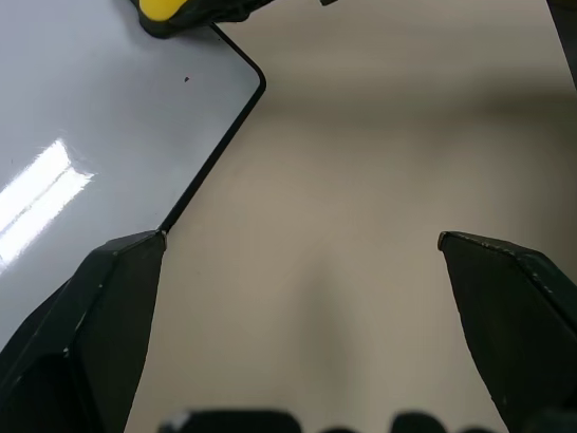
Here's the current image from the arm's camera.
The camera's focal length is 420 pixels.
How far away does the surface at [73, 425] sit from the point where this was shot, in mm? 62 millimetres
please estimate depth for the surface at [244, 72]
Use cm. 23.7 centimetres
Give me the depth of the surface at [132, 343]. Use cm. 7.7 centimetres
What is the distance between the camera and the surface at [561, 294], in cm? 6.8 centimetres
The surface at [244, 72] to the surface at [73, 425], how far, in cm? 20.9 centimetres
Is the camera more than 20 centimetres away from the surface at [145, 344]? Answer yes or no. no
